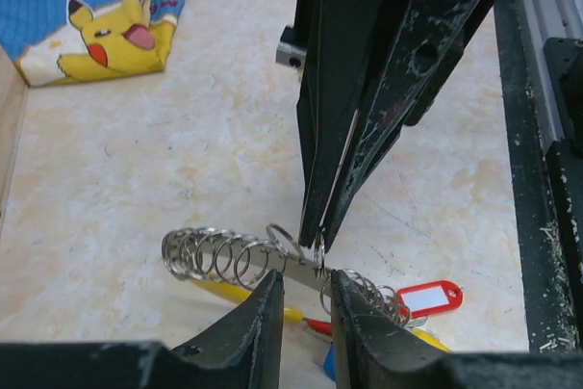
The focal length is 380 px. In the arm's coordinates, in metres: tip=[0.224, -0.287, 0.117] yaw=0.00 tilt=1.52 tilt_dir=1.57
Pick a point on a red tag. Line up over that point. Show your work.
Red tag: pixel (433, 298)
Spot straight below the gripper: (318, 365)
Error right in the image ~ 0.078 m
Error up in the image ~ 0.045 m
Image right, in the arm's axes = (cos(yaw), sin(yaw)) = (cos(0.00), sin(0.00)) = (1.000, 0.000)
Image up, in the arm's axes = (-sin(yaw), cos(yaw)) = (0.000, 1.000)
Move = error right * image right + error up * image up = 0.078 * (1.000, 0.000) + 0.045 * (0.000, 1.000) = (0.078, 0.045) m
Target = tip + move = (0.224, -0.287) + (0.078, 0.045) = (0.302, -0.242) m
Length of the move = sqrt(0.078**2 + 0.045**2) = 0.090 m
Lined up before the move (within 0.02 m)? 0.090 >= 0.02, so no
